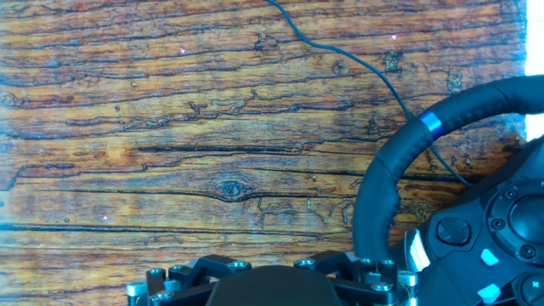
nearer of the spot at (229, 141) and the spot at (438, 120): the spot at (438, 120)
the spot at (118, 161) depth value: 44.6 centimetres
the spot at (127, 148) depth value: 44.6 centimetres
measured depth of the spot at (58, 100): 44.4 centimetres
straight-line distance the spot at (229, 141) to the spot at (104, 86): 15.7 centimetres
the spot at (104, 86) observed depth: 44.4 centimetres
the spot at (263, 114) camera range: 44.7 centimetres
